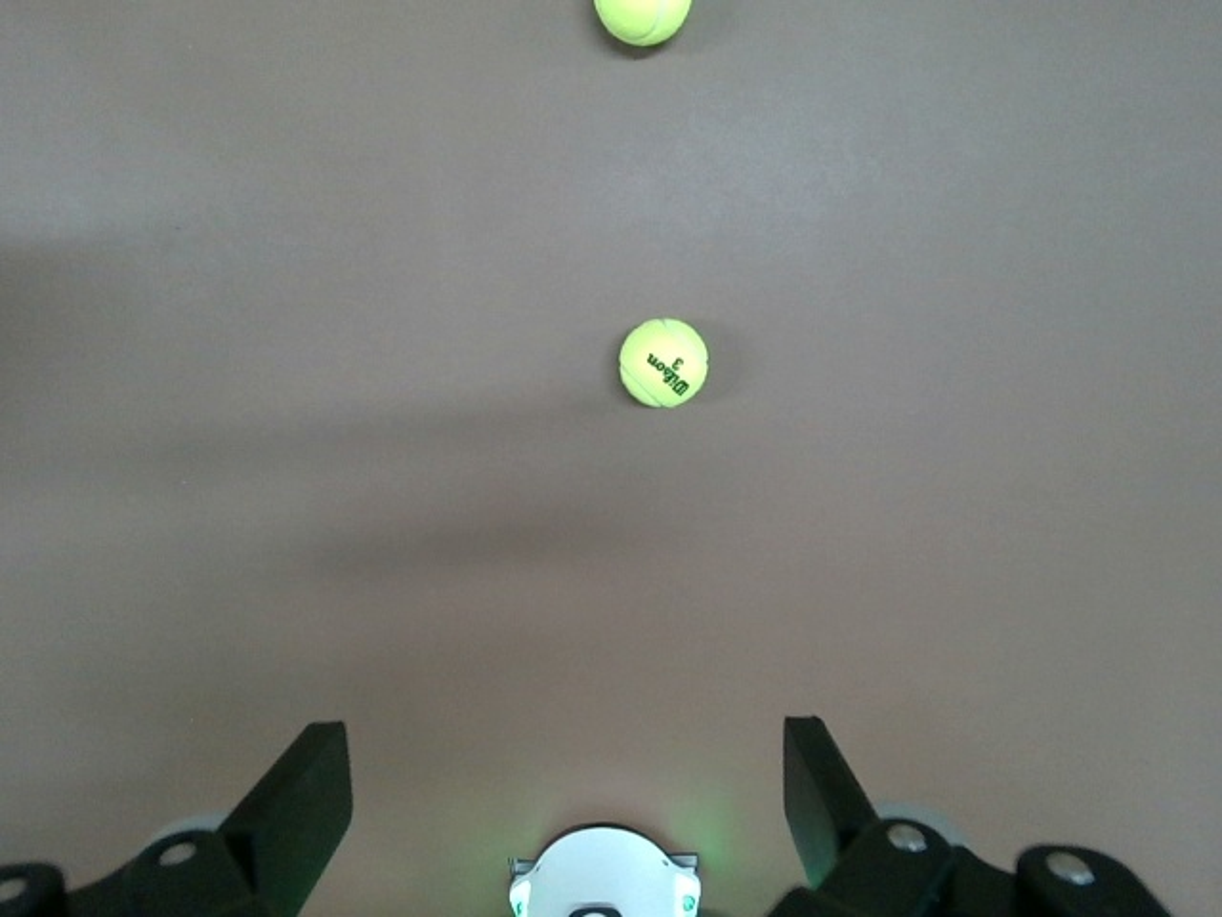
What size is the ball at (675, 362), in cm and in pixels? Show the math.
Actual size ≈ 6.6 cm
Endpoints: (619, 362), (707, 362)
Apparent size = 707 − 619 = 88 px
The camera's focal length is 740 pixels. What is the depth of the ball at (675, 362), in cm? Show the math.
Distance from the camera = focal length × actual size / apparent size = 740 × 6.6 / 88 = 55.5 cm
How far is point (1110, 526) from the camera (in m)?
0.634
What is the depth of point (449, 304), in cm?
60.1
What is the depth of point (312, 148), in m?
0.573
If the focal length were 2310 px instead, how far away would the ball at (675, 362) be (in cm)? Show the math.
Distance from the camera = focal length × actual size / apparent size = 2310 × 6.6 / 88 = 173.2 cm
